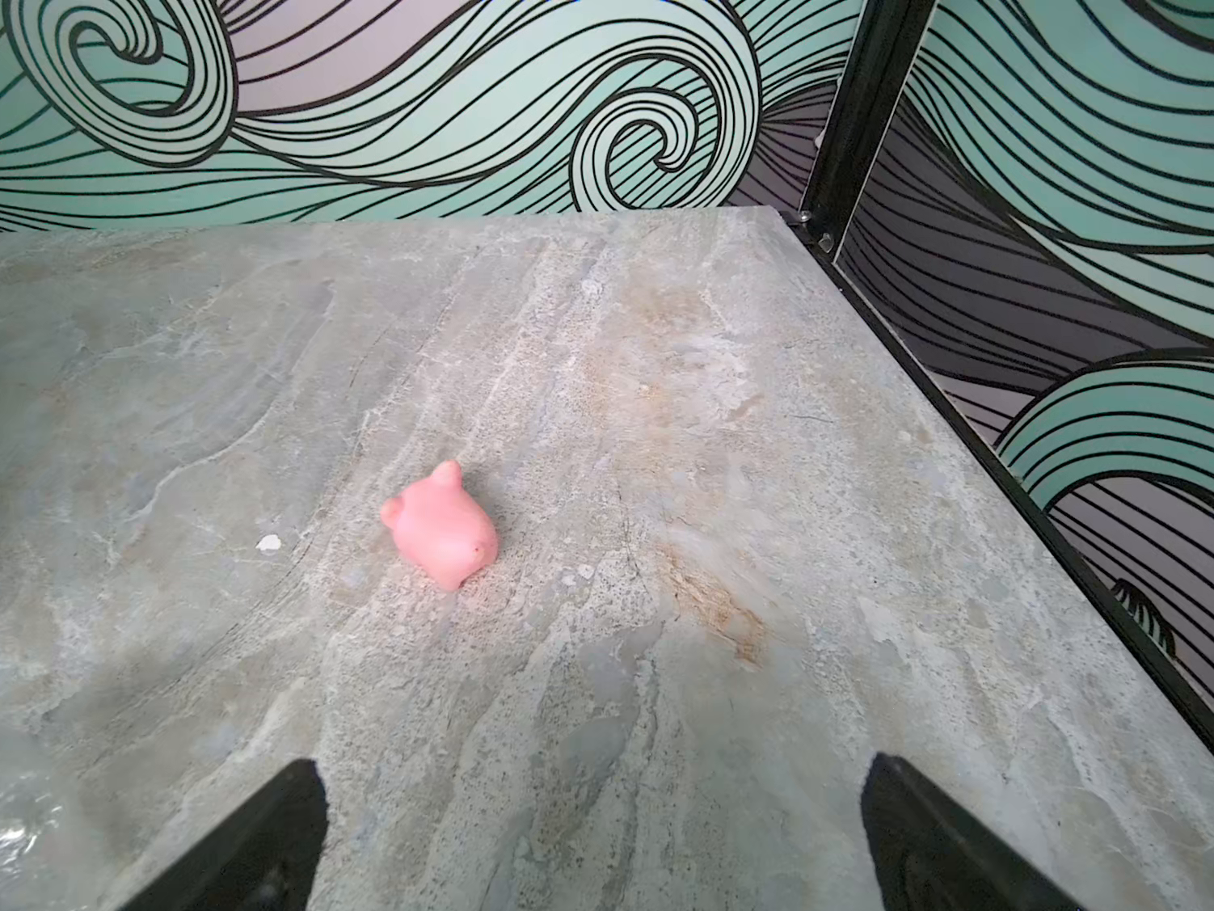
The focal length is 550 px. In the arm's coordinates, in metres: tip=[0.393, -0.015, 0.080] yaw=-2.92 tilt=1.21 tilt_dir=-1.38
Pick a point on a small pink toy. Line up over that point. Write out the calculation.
Small pink toy: pixel (442, 530)
Going straight down, the gripper lands at: (565, 870)
Error right in the image ≈ -0.045 m
Error up in the image ≈ 0.090 m
Image right, in the arm's axes = (cos(yaw), sin(yaw)) = (cos(-2.92), sin(-2.92)) = (-0.976, -0.220)
Image up, in the arm's axes = (-sin(yaw), cos(yaw)) = (0.220, -0.976)
Move = error right * image right + error up * image up = -0.045 * (-0.976, -0.220) + 0.090 * (0.220, -0.976) = (0.064, -0.078) m
Target = tip + move = (0.393, -0.015) + (0.064, -0.078) = (0.457, -0.093) m
Length of the move = sqrt(0.064^2 + (-0.078)^2) = 0.101 m
Lined up to begin with (within 0.02 m)? 0.101 >= 0.02, so no
